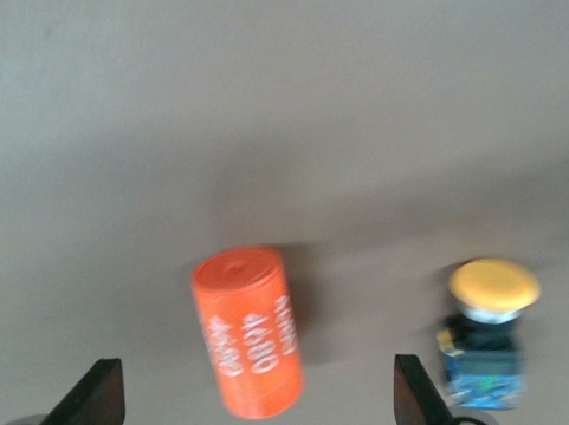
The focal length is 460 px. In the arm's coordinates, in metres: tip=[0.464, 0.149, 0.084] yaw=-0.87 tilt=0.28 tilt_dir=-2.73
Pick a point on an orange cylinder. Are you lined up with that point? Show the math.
Orange cylinder: at (240, 289)
Spot straight below the gripper: (279, 274)
Gap right in the image: about -0.018 m
Gap up in the image: about -0.001 m
Image right, in the arm's axes = (cos(yaw), sin(yaw)) = (cos(-0.87), sin(-0.87)) = (0.645, -0.764)
Image up, in the arm's axes = (-sin(yaw), cos(yaw)) = (0.764, 0.645)
Move = gap right * image right + gap up * image up = -0.018 * (0.645, -0.764) + (-0.001) * (0.764, 0.645) = (-0.012, 0.013) m
Target = tip + move = (0.464, 0.149) + (-0.012, 0.013) = (0.452, 0.162) m
Distance to move = sqrt((-0.012)^2 + 0.013^2) = 0.018 m
Lined up (within 0.02 m)? 0.018 < 0.02, so yes
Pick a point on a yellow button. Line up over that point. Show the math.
Yellow button: at (490, 283)
Spot straight below the gripper: (279, 274)
Gap right in the image: about 0.104 m
Gap up in the image: about -0.010 m
Image right, in the arm's axes = (cos(yaw), sin(yaw)) = (cos(-0.87), sin(-0.87)) = (0.645, -0.764)
Image up, in the arm's axes = (-sin(yaw), cos(yaw)) = (0.764, 0.645)
Move = gap right * image right + gap up * image up = 0.104 * (0.645, -0.764) + (-0.010) * (0.764, 0.645) = (0.059, -0.086) m
Target = tip + move = (0.464, 0.149) + (0.059, -0.086) = (0.523, 0.063) m
Distance to move = sqrt(0.059^2 + (-0.086)^2) = 0.104 m
Already lined up (within 0.02 m)? 0.104 >= 0.02, so no
